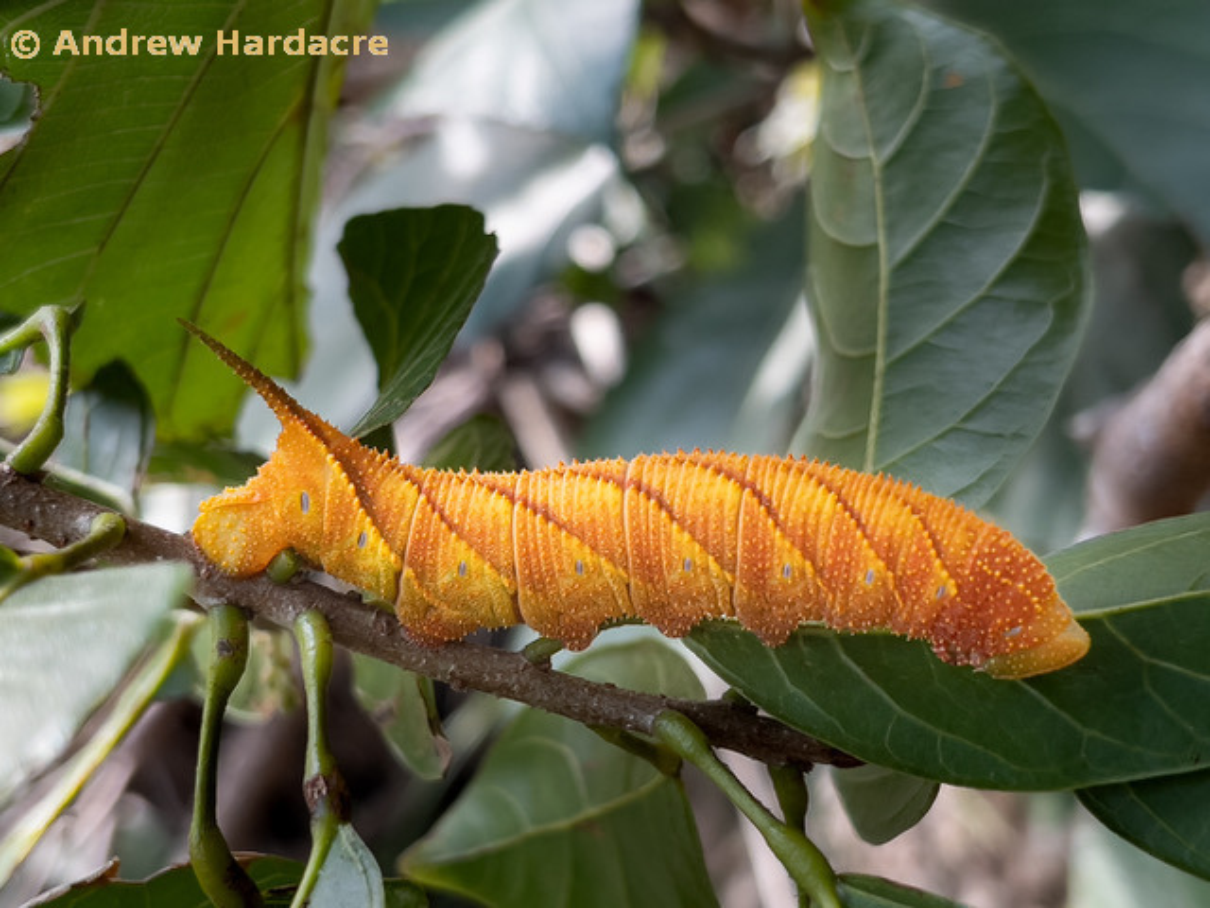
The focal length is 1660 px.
**Question:** What's the minimum gripper opening that fits around the green leaf at (413,294)? [m] Round it.
**Answer:** 0.01 m.

**Question:** Where along the depth axis is the green leaf at (413,294), counting from the camera? [m] Round it.
**Answer:** 0.14 m.

